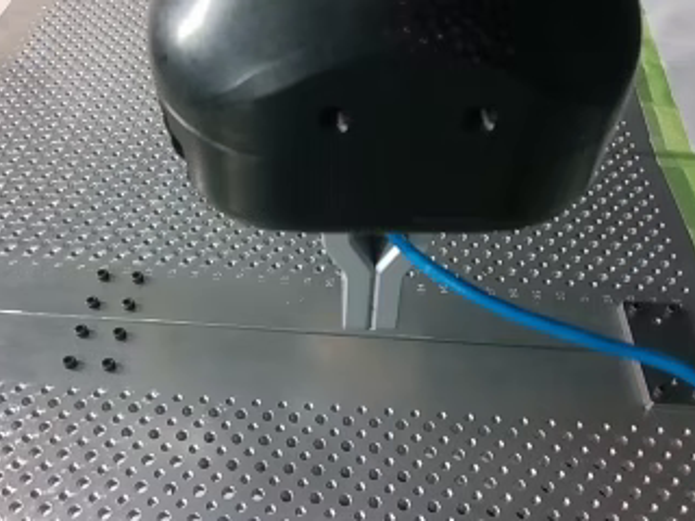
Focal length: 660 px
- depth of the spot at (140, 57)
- About 31.5 in
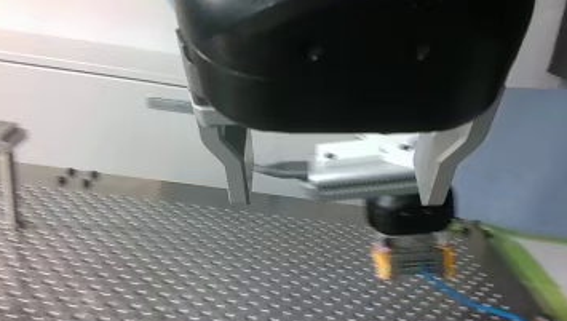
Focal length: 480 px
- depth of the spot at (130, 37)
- About 50.0 in
